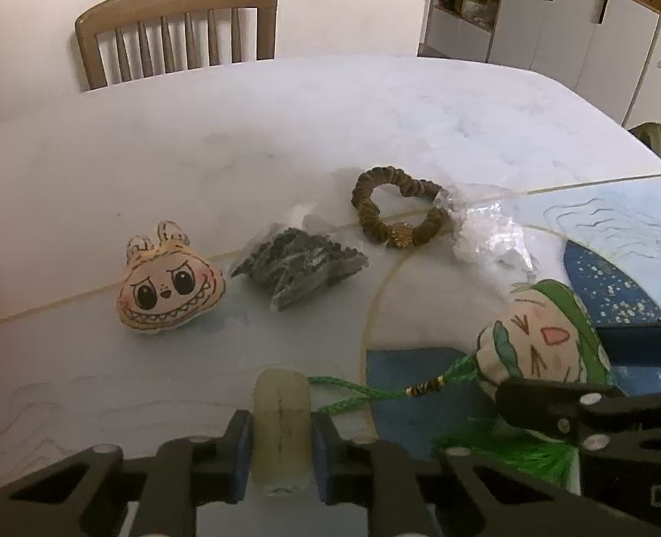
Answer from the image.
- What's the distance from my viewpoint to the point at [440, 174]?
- That's 30.5cm.
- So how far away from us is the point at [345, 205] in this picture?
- Maybe 26.7cm.
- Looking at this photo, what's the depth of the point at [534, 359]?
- It's 15.1cm away.
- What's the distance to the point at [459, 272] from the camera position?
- About 23.6cm.
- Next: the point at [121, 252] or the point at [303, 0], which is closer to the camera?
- The point at [121, 252], it seems.
